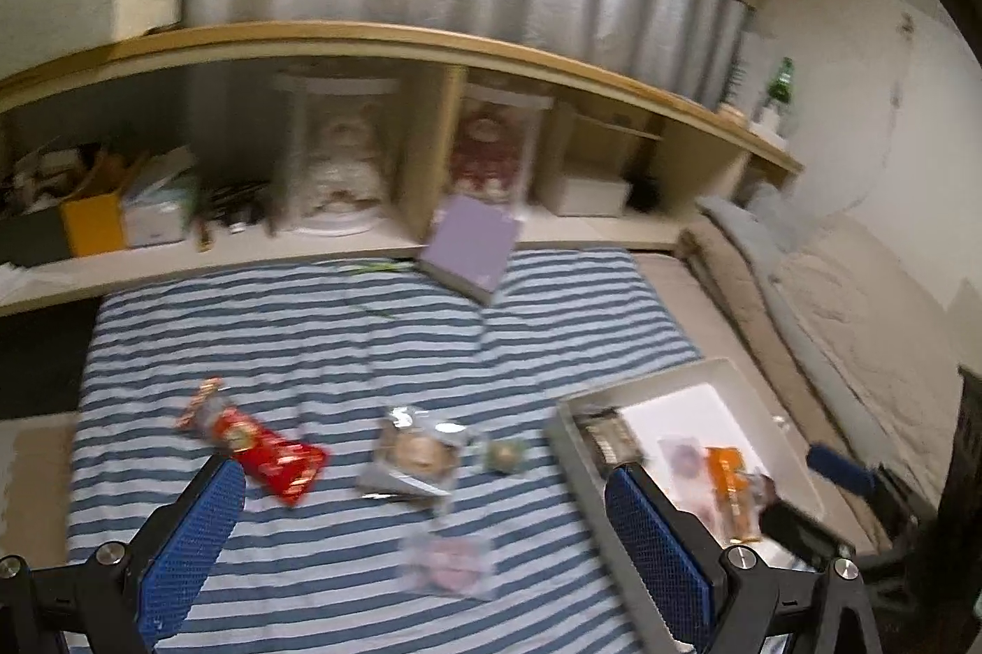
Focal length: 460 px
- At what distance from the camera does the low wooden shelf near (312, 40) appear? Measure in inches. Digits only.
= 15.0
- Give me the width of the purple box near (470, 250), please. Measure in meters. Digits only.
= 0.105
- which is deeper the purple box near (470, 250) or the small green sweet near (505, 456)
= purple box
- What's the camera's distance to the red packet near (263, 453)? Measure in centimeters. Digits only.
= 35.8
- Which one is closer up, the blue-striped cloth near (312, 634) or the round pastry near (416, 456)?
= blue-striped cloth
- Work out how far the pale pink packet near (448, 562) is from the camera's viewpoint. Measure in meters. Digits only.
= 0.338
